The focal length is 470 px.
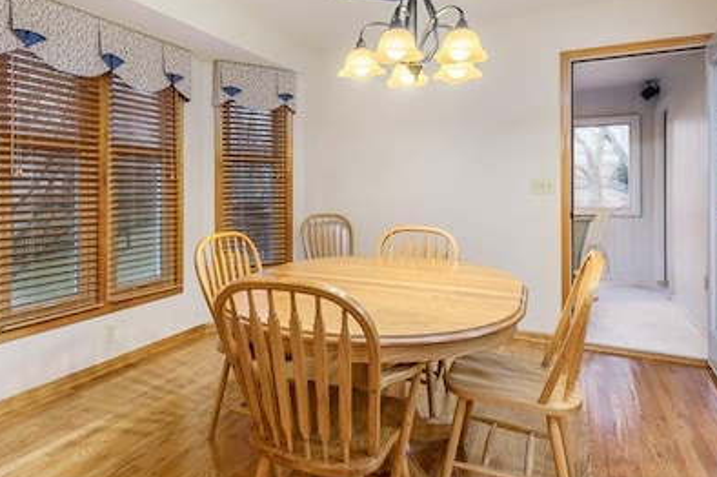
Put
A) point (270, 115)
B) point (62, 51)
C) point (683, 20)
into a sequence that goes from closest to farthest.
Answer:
point (62, 51) < point (683, 20) < point (270, 115)

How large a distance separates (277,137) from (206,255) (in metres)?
1.90

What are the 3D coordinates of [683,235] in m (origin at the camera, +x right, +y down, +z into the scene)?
(2.98, -0.07, 4.78)

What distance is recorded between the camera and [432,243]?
374 cm

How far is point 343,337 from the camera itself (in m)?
1.21

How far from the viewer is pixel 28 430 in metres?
2.16

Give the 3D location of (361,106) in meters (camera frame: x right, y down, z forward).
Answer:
(0.00, -1.17, 4.04)

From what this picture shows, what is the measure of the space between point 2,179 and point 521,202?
131 inches

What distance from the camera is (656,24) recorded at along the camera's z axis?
3.17 metres

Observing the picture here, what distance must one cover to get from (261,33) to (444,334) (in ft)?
9.38

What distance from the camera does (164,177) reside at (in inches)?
127

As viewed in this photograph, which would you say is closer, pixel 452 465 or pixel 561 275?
pixel 452 465

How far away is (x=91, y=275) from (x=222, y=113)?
5.18 feet

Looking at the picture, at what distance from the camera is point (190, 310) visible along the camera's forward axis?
11.4 feet

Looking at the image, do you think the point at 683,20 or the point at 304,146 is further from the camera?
the point at 304,146

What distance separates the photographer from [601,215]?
16.0 ft

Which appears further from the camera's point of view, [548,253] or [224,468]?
[548,253]

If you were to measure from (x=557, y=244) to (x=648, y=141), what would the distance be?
3.28 meters

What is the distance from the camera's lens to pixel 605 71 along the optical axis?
5.09 metres

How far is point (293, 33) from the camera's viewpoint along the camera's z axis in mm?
3689

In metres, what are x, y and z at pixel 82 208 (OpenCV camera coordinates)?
(-1.67, -0.19, 2.65)

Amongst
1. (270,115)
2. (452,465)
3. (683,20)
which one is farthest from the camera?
(270,115)

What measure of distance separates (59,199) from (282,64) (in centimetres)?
204
